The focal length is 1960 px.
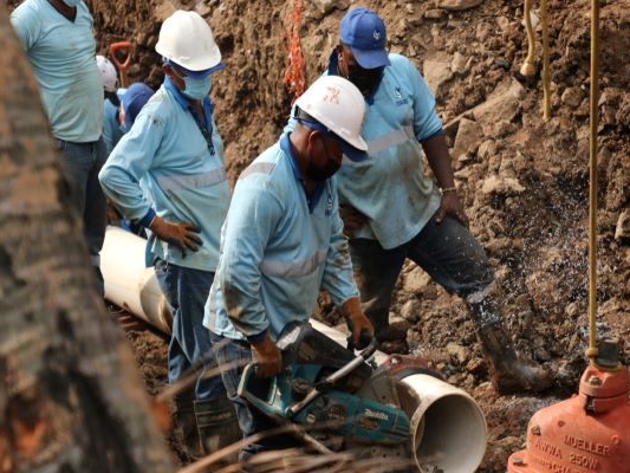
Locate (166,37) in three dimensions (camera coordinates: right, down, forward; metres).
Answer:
(-0.76, -1.01, 10.00)

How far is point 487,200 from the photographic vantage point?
476 inches

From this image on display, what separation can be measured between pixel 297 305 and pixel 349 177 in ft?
5.54

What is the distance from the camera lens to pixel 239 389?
25.2ft

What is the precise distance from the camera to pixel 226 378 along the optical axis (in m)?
8.23

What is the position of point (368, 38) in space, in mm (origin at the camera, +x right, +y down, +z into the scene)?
(252, -937, 9291)

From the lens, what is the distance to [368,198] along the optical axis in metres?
9.81

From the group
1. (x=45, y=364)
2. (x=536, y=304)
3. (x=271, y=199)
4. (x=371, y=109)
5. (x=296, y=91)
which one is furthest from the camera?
(x=296, y=91)

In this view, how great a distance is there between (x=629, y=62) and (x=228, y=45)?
489 centimetres

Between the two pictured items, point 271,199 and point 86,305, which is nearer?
point 86,305

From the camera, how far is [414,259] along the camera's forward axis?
10.3 metres

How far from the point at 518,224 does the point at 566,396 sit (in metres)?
1.85

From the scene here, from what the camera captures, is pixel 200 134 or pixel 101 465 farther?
pixel 200 134

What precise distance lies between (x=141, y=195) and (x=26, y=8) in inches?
84.5

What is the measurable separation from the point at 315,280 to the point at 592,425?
1.55m

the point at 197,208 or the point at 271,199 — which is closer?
the point at 271,199

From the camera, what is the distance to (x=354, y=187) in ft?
32.0

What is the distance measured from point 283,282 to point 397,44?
5.61 m

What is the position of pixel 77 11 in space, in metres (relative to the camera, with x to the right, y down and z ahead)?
(-1.38, -1.30, 11.39)

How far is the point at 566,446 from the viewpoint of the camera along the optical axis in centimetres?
731

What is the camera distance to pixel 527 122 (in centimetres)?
1238

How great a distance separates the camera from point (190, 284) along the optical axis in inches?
379

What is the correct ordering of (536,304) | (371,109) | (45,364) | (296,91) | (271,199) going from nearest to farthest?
(45,364)
(271,199)
(371,109)
(536,304)
(296,91)
